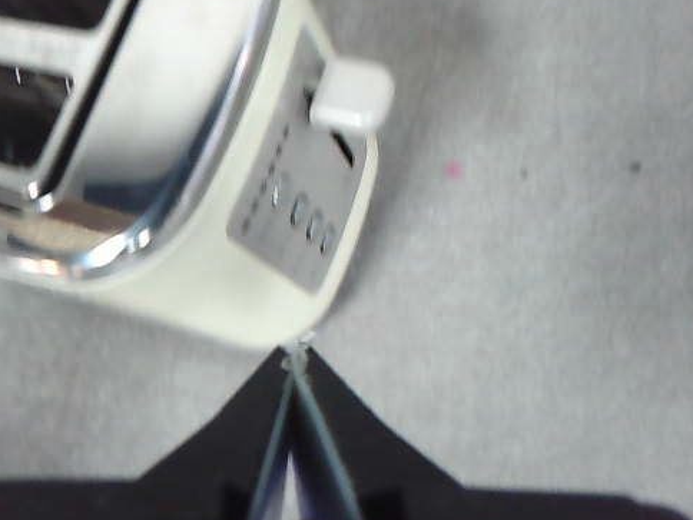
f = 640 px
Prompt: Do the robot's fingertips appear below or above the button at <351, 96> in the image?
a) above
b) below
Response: b

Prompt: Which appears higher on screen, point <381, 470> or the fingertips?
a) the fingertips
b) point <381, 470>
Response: a

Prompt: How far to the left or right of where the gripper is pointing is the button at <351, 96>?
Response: 1.8 centimeters to the right.

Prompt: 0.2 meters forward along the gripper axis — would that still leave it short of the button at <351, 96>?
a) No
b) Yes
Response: a

